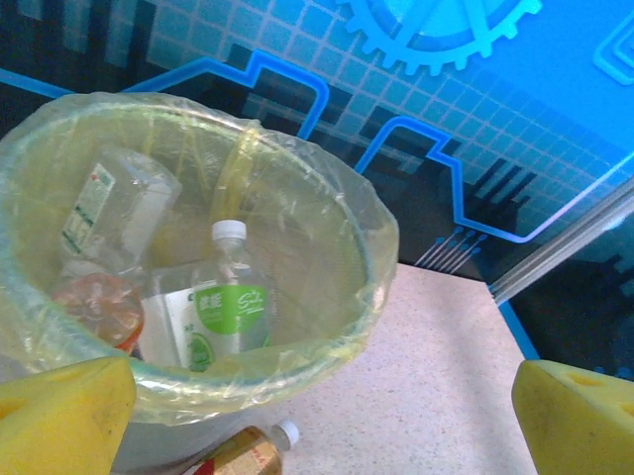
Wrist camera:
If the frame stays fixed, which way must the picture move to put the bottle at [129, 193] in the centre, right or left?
right
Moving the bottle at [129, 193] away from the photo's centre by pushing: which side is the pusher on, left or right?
right
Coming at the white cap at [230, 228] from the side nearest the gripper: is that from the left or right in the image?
right
